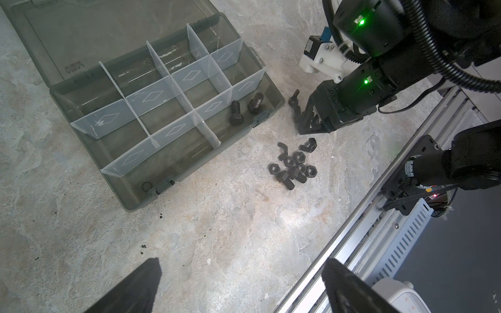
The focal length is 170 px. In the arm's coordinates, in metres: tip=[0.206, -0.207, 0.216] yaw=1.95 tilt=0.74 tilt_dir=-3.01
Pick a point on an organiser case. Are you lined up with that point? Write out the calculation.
Organiser case: pixel (81, 40)
Going straight down, the gripper lands at: (216, 227)
Offset right in the image ≈ -0.245 m
Offset up in the image ≈ 0.297 m
Image right, in the arm's axes = (cos(yaw), sin(yaw)) = (cos(1.95), sin(1.95)) = (-0.370, 0.929)
Image up, in the arm's axes = (-sin(yaw), cos(yaw)) = (-0.929, -0.370)
Move = offset right * image right + offset up * image up = -0.245 * (-0.370, 0.929) + 0.297 * (-0.929, -0.370) = (-0.185, -0.337) m
Target = tip + move = (0.206, -0.207) + (-0.185, -0.337) = (0.021, -0.544) m
Length of the move = sqrt((-0.185)^2 + (-0.337)^2) = 0.384 m
Lined up (within 0.02 m)? 0.384 >= 0.02, so no
